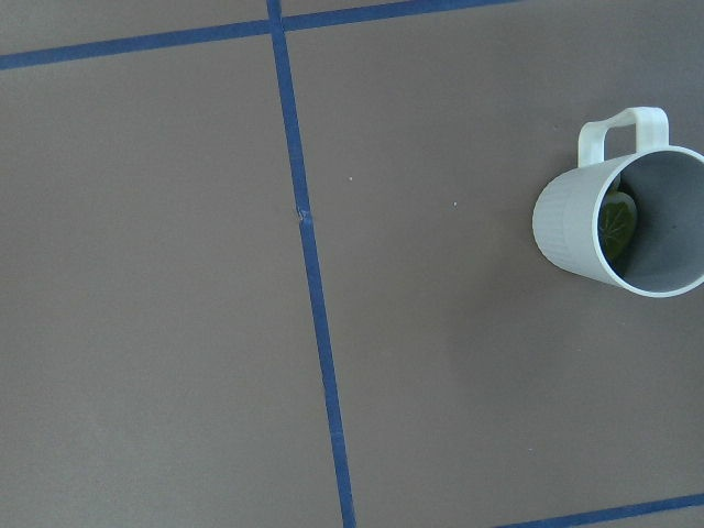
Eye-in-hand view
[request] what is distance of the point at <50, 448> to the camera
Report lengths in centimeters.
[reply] Approximately 37.9cm.
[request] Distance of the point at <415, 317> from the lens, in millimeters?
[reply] It's 380mm away.
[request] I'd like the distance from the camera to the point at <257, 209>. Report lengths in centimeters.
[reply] 36.9cm.
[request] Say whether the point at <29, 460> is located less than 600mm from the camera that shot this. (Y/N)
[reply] Y
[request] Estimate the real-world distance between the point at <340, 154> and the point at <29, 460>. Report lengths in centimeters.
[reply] Close to 32.4cm.
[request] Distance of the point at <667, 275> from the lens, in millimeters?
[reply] Somewhere near 319mm.
